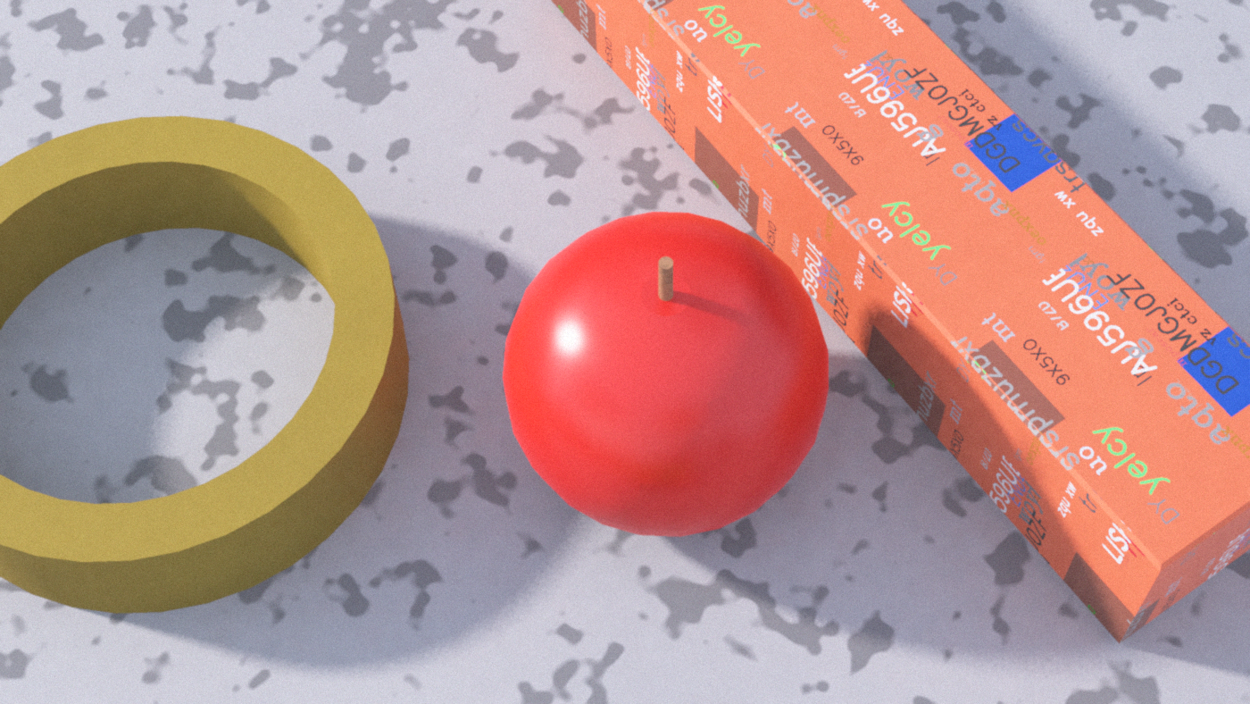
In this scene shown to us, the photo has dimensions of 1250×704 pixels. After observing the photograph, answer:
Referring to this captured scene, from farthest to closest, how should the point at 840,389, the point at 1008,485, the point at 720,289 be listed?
the point at 840,389, the point at 1008,485, the point at 720,289

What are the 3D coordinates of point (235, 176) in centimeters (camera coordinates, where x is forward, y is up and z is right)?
(37.7, 3.5, -7.8)

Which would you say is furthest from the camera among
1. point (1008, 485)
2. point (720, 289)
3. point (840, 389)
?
point (840, 389)

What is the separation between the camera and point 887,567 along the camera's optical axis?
357 millimetres

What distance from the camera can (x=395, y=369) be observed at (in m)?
0.36

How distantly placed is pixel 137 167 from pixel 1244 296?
0.23 meters

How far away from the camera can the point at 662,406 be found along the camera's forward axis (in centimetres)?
31.9

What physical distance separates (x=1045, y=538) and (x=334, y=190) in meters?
0.15

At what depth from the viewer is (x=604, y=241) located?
13.18 inches

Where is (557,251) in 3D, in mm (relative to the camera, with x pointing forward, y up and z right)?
(394, 21, -14)

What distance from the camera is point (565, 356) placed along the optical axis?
12.77 inches

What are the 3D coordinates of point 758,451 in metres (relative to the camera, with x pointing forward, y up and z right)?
(0.326, -0.017, 0.023)

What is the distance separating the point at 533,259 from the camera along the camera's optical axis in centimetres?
39.3

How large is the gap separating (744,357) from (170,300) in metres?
0.13

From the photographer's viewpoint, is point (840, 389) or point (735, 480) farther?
point (840, 389)

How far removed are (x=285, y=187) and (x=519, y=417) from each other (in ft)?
0.25

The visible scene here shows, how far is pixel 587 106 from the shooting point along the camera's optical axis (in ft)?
1.36

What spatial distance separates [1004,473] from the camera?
1.155 feet

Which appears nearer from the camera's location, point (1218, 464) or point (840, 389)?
point (1218, 464)

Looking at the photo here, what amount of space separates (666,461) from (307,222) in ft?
0.31

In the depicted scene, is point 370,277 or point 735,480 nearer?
point 735,480

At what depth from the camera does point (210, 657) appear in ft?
1.15

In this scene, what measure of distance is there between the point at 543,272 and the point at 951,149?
0.276ft
